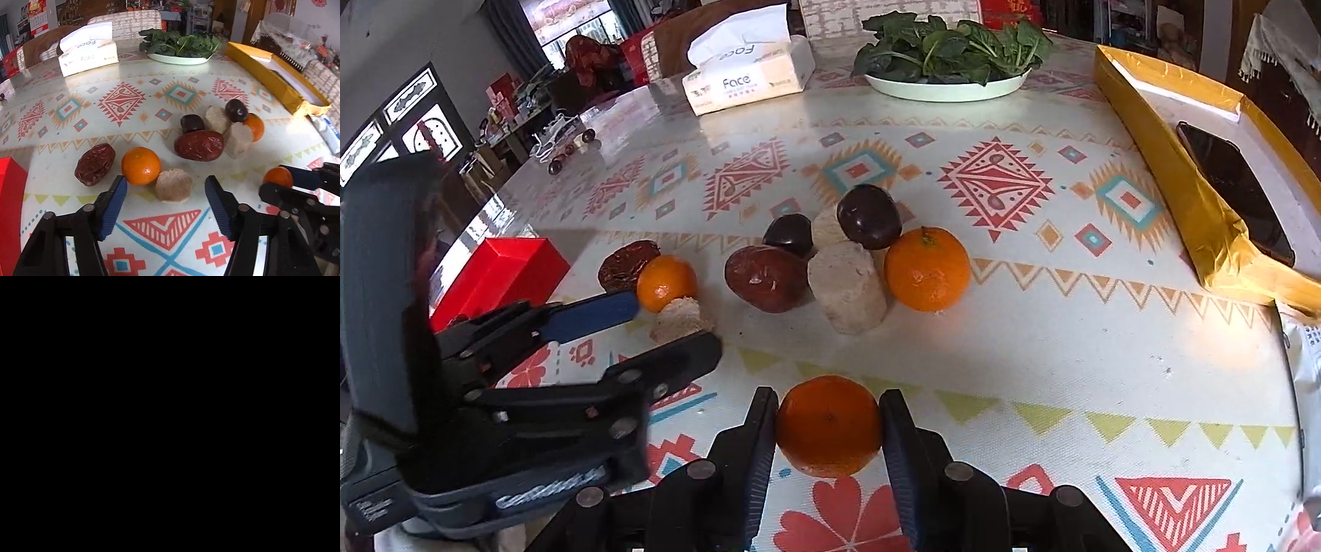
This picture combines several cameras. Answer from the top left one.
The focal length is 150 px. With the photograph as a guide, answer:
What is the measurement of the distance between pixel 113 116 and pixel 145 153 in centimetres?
9.5

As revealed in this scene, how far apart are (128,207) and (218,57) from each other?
42.2 cm

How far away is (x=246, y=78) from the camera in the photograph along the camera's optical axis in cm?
29.2

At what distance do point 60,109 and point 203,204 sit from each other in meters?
0.246

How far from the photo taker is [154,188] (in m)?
0.129

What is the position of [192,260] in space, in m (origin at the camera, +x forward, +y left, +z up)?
(0.088, -0.019, -0.097)

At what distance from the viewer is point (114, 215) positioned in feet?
0.270

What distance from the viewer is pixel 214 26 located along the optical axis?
275.7cm

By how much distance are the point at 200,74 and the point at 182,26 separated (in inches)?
157.17

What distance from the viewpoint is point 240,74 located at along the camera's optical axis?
1.001ft

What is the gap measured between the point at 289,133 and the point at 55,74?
0.547m

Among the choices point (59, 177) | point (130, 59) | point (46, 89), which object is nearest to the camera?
point (59, 177)

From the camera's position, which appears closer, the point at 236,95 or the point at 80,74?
the point at 236,95

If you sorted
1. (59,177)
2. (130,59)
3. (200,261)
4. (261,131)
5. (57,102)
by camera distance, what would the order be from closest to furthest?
(200,261), (59,177), (261,131), (57,102), (130,59)

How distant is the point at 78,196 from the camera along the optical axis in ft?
0.376

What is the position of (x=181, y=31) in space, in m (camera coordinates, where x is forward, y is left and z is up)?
(3.211, -0.334, 2.830)

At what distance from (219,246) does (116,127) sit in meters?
0.167

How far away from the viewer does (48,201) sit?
104 millimetres

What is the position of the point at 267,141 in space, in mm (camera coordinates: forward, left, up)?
(173, -134, -5)

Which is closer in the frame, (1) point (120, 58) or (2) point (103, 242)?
(2) point (103, 242)

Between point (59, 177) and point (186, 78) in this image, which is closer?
point (59, 177)

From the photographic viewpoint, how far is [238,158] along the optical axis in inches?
6.05

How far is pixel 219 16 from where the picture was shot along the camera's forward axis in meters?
2.548
